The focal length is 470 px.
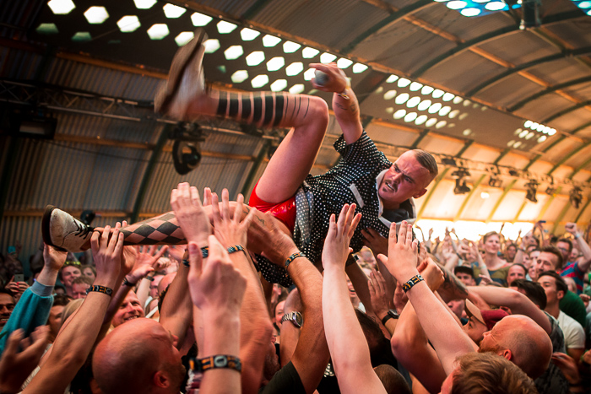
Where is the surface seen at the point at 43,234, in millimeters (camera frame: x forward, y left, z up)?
(1954, 1040, -153)

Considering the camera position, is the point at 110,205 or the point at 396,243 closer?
the point at 396,243

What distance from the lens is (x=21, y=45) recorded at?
7031mm

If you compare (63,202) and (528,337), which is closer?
(528,337)

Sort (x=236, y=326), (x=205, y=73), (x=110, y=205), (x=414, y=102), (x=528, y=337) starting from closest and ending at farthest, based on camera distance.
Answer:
(x=236, y=326) → (x=528, y=337) → (x=205, y=73) → (x=110, y=205) → (x=414, y=102)

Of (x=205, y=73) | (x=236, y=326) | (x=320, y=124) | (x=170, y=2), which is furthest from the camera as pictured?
(x=205, y=73)

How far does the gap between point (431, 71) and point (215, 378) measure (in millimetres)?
11084

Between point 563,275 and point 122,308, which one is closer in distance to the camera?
point 122,308

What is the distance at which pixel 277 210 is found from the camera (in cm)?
250

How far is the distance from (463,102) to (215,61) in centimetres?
750

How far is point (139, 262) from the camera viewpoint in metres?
2.43

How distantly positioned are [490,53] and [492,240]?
286 inches

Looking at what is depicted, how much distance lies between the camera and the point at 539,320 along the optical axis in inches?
103

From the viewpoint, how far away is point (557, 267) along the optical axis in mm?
4758

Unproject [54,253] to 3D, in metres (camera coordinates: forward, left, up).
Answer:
(2.25, 1.15, -0.27)

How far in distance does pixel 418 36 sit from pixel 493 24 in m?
1.63

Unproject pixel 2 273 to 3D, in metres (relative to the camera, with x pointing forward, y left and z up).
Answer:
(6.40, 3.95, -1.04)

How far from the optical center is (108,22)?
6.84 metres

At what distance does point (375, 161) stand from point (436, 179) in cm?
1394

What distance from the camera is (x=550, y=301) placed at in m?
3.60

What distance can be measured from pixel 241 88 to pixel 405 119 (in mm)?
5330

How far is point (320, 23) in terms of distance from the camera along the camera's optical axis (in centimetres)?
843

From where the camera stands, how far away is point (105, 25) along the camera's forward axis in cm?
688
